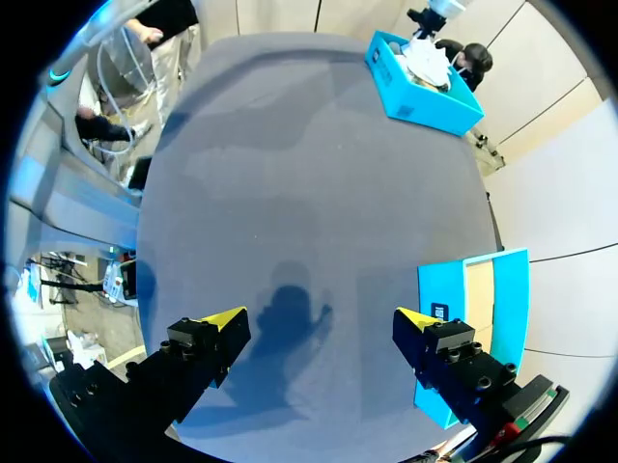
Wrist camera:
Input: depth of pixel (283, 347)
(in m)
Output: Approximately 0.344 m
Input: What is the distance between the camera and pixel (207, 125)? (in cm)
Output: Approximately 40.3 cm
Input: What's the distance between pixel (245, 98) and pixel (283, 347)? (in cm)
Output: Approximately 61.1 cm
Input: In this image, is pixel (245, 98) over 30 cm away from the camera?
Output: Yes
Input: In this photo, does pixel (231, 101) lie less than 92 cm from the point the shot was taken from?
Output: Yes
